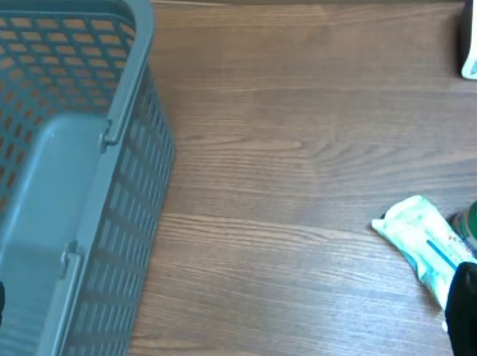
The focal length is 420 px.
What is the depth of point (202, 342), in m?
0.517
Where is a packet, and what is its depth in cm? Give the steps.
Position in the image: (412, 226)
Opposite edges: (409, 263), (451, 228)
Apparent size = √((451 - 409)² + (263 - 228)²) = 55 px
True size ≈ 6.5 cm
Distance = focal length · true size / apparent size = 420 · 6.5 / 55 = 49.6 cm
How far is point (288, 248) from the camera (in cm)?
54.3
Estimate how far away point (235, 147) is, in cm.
61.9
